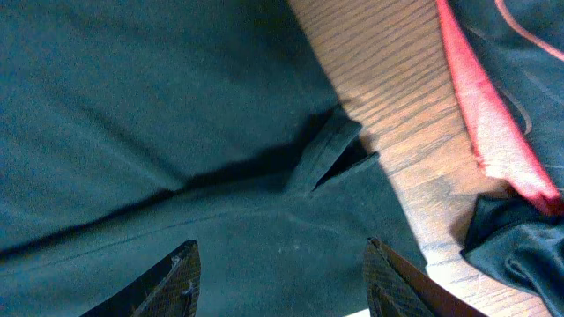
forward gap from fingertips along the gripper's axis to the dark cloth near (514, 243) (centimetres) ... 6.7
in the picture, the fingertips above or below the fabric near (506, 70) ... below
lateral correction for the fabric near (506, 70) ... right
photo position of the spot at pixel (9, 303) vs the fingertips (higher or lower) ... lower
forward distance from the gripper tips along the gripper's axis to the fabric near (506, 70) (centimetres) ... 8.4
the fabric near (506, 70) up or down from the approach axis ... up
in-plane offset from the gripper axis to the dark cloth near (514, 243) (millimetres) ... right by 145, then down by 50
